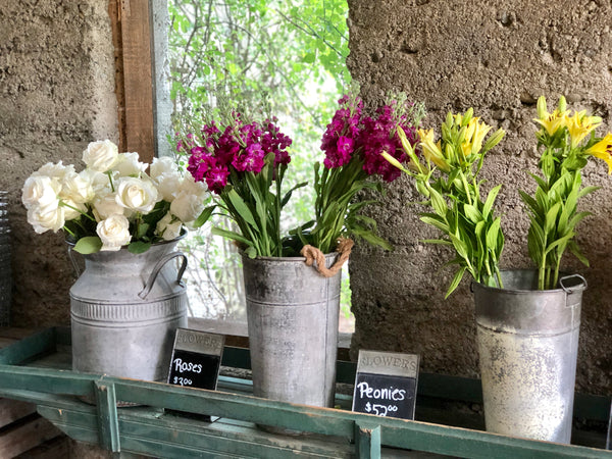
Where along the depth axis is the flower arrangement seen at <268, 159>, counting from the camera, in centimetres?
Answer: 187.2 cm
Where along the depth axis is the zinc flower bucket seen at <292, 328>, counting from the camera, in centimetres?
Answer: 189.9 cm
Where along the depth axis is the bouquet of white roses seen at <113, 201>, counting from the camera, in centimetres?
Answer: 198.9 cm
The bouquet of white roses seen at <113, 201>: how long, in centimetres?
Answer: 37.1 cm
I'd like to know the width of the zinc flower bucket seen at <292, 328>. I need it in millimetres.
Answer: 172 mm
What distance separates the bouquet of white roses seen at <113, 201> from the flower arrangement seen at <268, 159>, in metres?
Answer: 0.347 m
